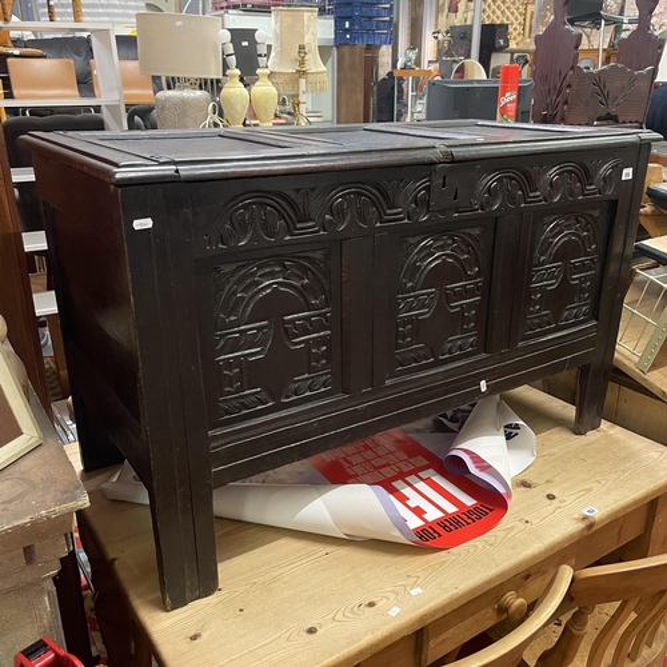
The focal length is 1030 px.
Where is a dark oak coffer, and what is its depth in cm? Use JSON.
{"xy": [320, 292], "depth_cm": 202.4}
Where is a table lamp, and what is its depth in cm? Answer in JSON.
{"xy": [296, 56], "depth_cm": 403.8}
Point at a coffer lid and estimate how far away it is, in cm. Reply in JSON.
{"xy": [310, 147], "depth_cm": 198.7}
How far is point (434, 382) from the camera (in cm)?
221.5
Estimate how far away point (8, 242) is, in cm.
238.3
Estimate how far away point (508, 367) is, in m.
2.315
